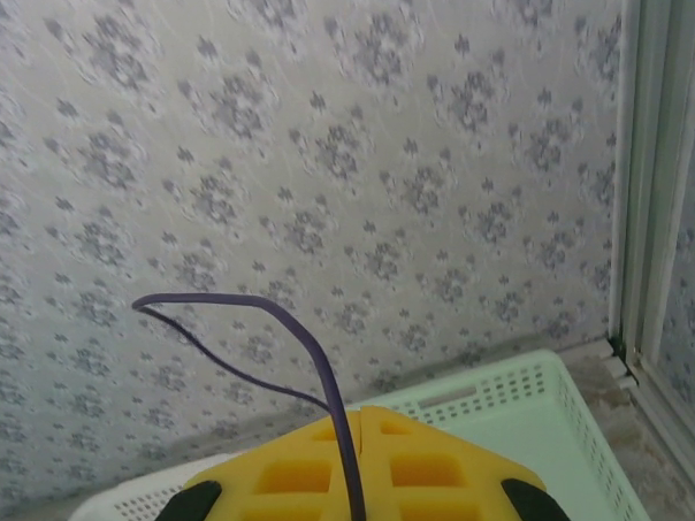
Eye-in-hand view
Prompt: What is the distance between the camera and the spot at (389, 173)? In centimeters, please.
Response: Approx. 39.4 cm

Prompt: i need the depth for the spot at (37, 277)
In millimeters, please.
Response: Approx. 426 mm

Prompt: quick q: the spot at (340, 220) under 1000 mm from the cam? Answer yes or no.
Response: Yes

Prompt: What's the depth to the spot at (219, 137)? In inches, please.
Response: Approx. 14.1 in

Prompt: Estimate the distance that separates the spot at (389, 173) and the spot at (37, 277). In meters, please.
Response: Approx. 0.345 m

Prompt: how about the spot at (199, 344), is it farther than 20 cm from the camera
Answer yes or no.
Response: Yes

